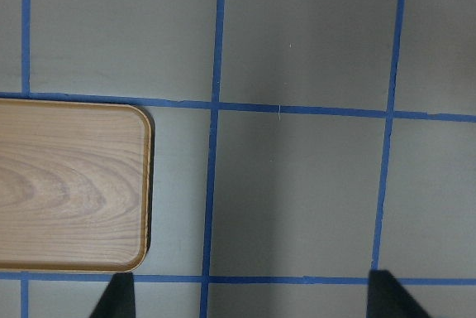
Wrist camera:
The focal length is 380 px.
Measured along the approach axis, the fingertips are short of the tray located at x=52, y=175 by 340 mm.
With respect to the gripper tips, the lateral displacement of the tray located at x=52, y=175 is 231 mm left.
